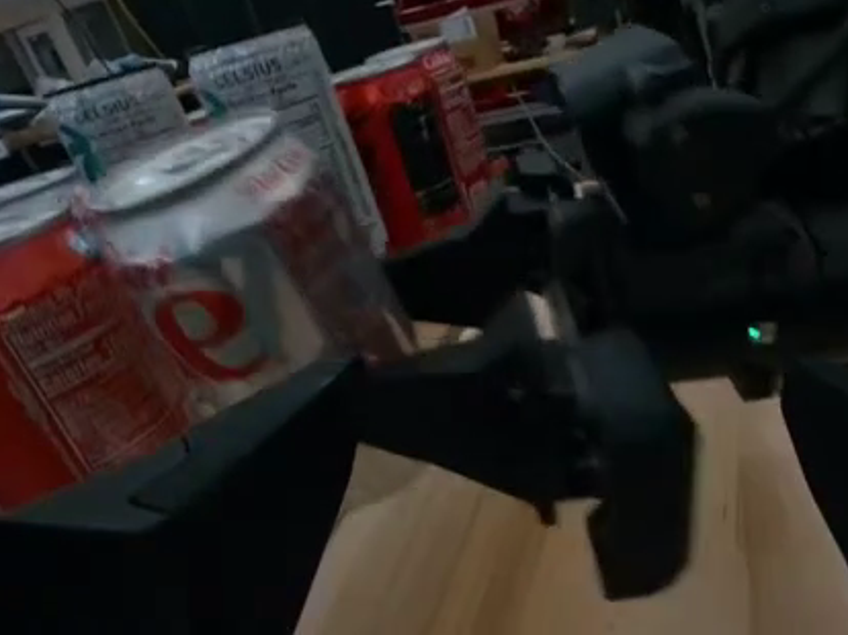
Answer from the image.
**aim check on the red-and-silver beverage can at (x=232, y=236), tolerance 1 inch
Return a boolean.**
False

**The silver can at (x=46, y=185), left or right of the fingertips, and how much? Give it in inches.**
Should be 8.3 inches left.

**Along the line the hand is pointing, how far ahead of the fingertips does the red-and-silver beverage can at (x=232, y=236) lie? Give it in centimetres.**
6.0 centimetres in the pointing direction.

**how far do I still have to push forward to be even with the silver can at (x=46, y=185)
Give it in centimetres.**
Roughly 17.4 centimetres ahead of the tips.

